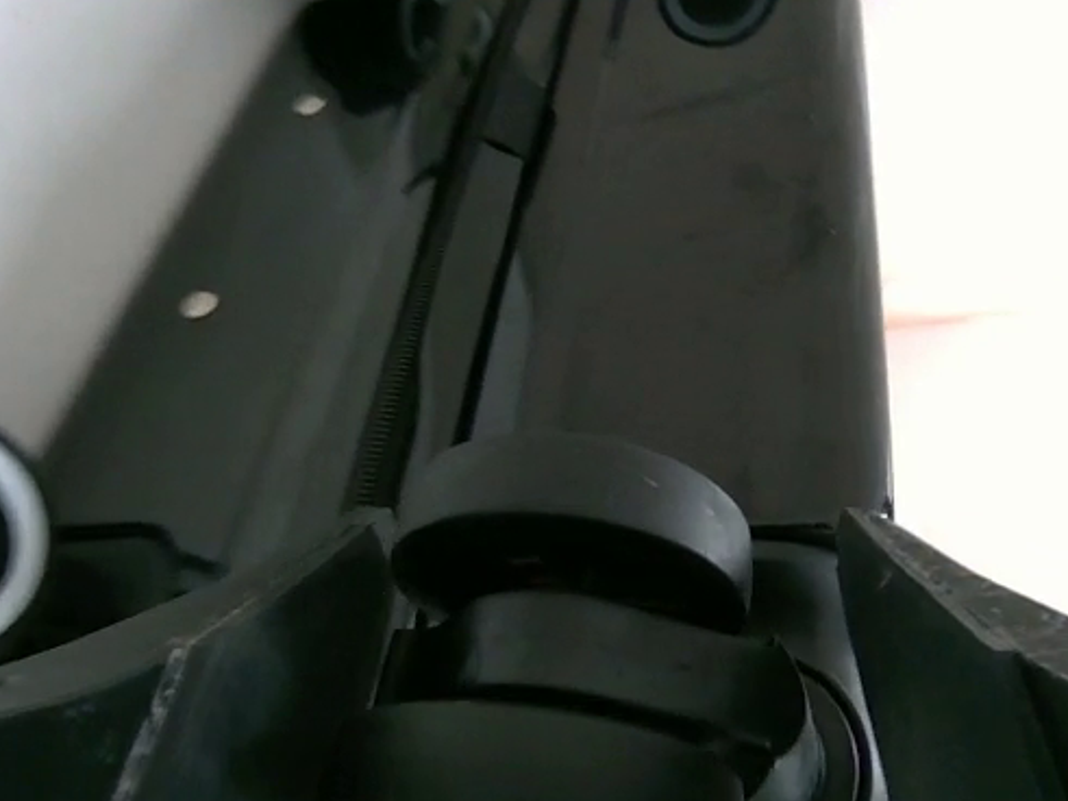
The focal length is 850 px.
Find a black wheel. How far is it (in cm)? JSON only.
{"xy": [525, 512], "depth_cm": 11.8}
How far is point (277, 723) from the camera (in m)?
0.103
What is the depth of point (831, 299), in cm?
20.6
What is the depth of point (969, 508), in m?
0.890
